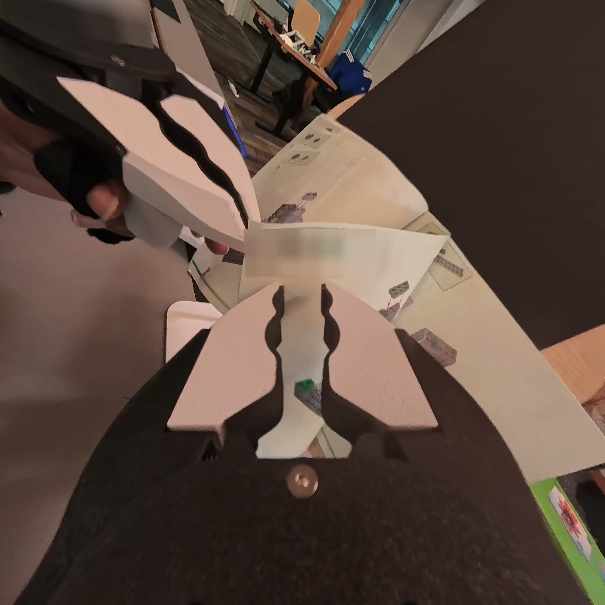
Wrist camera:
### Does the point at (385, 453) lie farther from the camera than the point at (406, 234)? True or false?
false

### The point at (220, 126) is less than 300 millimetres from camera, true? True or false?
true

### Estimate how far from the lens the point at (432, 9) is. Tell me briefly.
I'd say 3799 millimetres.

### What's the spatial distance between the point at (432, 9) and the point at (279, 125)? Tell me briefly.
That's roughly 3184 millimetres.

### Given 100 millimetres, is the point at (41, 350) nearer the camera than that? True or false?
false

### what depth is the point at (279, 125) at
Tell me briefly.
Somewhere near 3158 millimetres.

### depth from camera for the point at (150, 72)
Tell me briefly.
Around 127 millimetres.

